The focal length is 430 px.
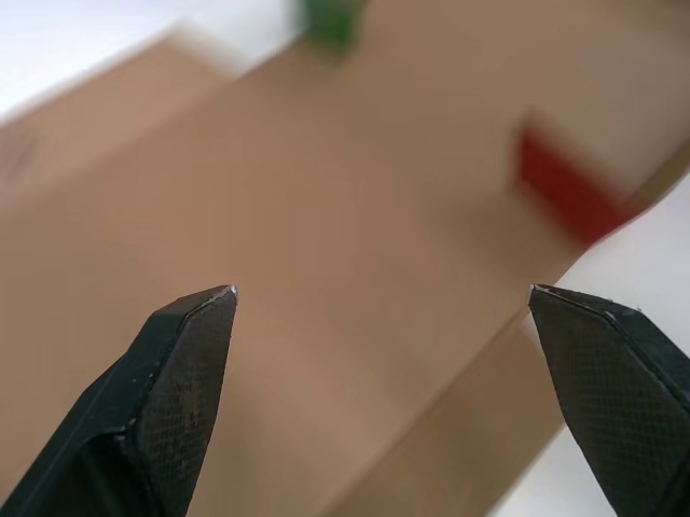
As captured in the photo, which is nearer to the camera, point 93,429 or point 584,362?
point 93,429

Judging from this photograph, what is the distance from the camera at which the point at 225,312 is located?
94 millimetres

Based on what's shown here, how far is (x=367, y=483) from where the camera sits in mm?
149

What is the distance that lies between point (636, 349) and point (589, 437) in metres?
0.022

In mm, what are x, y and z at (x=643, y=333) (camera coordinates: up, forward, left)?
(-12, 69, -48)

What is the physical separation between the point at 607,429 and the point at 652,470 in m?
0.010

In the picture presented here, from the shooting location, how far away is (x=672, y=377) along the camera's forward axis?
61 mm

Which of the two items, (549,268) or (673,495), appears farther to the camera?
(549,268)

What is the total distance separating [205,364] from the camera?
0.258 feet

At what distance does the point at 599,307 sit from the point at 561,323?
0.038ft

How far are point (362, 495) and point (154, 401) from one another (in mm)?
111

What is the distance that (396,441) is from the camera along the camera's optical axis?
0.158 meters

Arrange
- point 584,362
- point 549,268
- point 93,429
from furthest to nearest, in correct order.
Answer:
point 549,268
point 584,362
point 93,429

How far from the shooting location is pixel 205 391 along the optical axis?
7.9 cm

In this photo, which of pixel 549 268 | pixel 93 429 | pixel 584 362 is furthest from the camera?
pixel 549 268

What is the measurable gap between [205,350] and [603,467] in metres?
0.073

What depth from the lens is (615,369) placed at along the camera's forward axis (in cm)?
7.0

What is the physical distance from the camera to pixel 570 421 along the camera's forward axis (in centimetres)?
8.4

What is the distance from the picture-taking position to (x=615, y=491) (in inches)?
2.79

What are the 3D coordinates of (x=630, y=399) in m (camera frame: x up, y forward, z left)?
(-0.022, 0.067, -0.044)

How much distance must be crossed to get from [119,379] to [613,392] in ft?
0.255

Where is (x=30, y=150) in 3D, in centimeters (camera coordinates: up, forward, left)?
(6.0, 23.6, 17.7)
